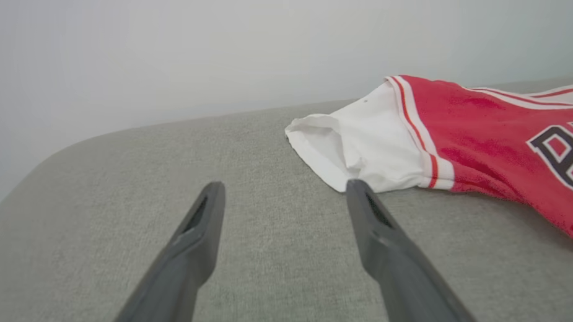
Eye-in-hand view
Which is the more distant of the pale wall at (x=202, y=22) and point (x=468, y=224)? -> The pale wall at (x=202, y=22).
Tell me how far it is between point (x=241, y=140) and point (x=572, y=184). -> About 26.2 centimetres.
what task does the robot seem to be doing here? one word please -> folding
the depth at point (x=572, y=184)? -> About 18.7 centimetres.
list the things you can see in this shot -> a red and white piece of clothing, a grey surface, a pale wall and two dark gripper fingers.
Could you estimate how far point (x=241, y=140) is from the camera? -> About 31.6 centimetres.
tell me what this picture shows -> a gripper with two dark fingers is over a grey surface, with a crumpled red and white garment lying off to the right near a pale wall.
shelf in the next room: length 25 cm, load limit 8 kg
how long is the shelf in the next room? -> 25 cm
